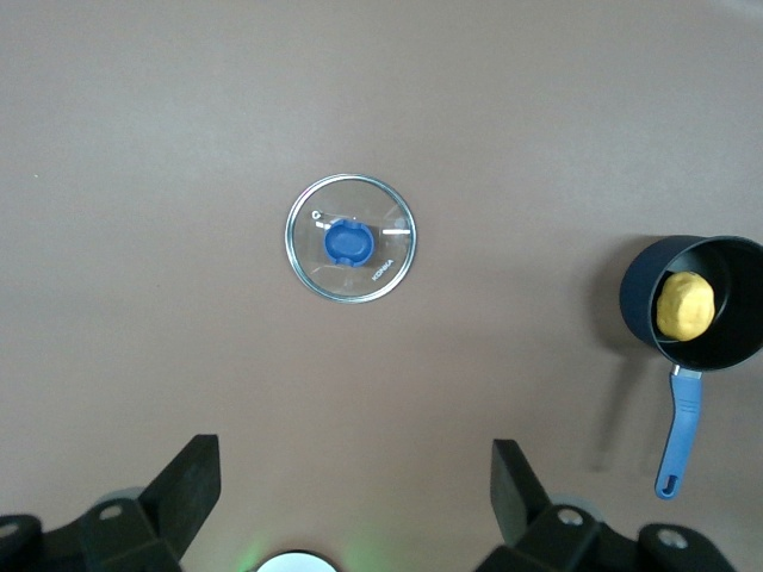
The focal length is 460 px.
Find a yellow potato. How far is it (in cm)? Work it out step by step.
Pixel: (684, 303)
Edges: (685, 272), (685, 340)
Span in pixels = 340 − 272 = 68 px
Real span ≈ 8.7 cm
Distance = focal length × real span ÷ span in pixels = 460 × 8.7 ÷ 68 = 58.9 cm
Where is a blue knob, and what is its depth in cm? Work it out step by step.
Pixel: (348, 241)
Edges: (324, 243), (373, 243)
Span in pixels = 373 − 324 = 49 px
Real span ≈ 5.9 cm
Distance = focal length × real span ÷ span in pixels = 460 × 5.9 ÷ 49 = 55.4 cm
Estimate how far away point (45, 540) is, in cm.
10.0
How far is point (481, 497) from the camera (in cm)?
69.3
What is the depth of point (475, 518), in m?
0.700
